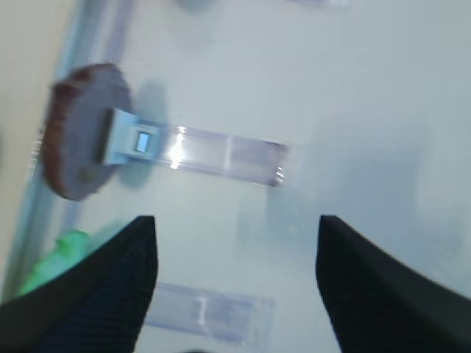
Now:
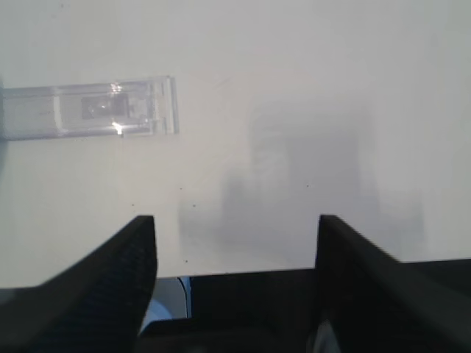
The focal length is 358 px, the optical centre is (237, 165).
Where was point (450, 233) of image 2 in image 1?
out of view
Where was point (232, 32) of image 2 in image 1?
hidden
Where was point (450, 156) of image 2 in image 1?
out of view
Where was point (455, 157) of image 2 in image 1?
out of view
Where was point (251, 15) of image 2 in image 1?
hidden
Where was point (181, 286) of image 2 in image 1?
out of view
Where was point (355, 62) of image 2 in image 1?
hidden
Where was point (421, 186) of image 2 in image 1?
out of view
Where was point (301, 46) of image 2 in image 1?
hidden
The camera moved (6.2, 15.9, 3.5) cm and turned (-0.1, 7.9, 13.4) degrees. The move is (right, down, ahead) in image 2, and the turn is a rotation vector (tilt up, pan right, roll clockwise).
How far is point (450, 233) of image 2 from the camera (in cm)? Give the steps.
Same point in image 1: out of view, so can't triangulate
Depth ≈ 26.1 cm
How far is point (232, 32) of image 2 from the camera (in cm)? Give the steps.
Same point in image 1: hidden, so can't triangulate
Depth ≈ 24.7 cm
